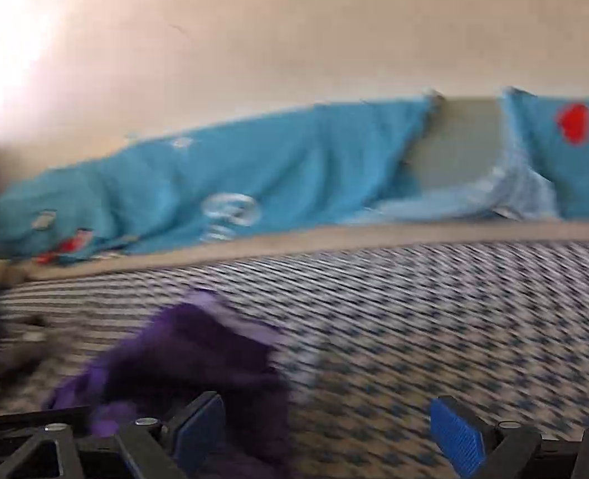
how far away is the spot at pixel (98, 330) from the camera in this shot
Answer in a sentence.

The scene depth at the spot at pixel (98, 330) is 469 millimetres.

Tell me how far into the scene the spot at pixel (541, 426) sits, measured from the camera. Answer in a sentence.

Measured from the camera, the spot at pixel (541, 426) is 231 millimetres away.

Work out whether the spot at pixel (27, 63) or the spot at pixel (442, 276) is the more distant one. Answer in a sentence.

Between the spot at pixel (27, 63) and the spot at pixel (442, 276), the greater distance from the camera belongs to the spot at pixel (27, 63).

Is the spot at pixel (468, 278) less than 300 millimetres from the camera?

No

